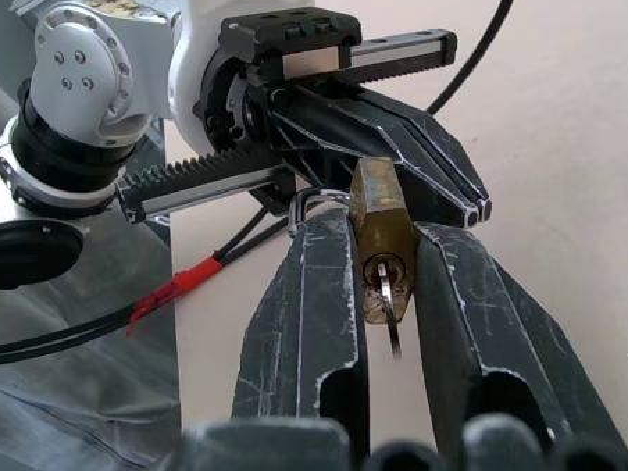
Find a brass padlock. Give the pixel, then the depth in inches.
Answer: <382, 239>, 3.7in
Give a pixel on the key, and its distance along the optical axis in inches.
Answer: <388, 289>, 3.8in
